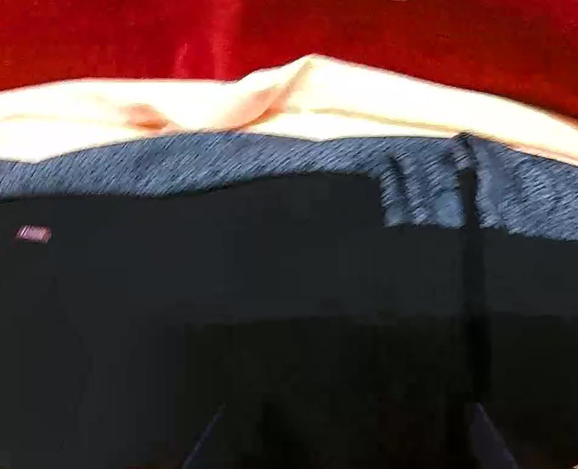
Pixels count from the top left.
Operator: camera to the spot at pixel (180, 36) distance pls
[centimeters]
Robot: 20.2 cm.
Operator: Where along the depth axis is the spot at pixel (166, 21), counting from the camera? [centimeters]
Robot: 19.2 cm.
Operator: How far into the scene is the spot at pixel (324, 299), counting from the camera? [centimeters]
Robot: 16.8 cm.
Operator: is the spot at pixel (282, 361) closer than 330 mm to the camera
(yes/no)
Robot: Yes.
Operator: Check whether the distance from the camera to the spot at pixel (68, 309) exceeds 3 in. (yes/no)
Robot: Yes.
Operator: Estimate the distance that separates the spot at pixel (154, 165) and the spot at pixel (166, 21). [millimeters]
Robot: 91 mm.
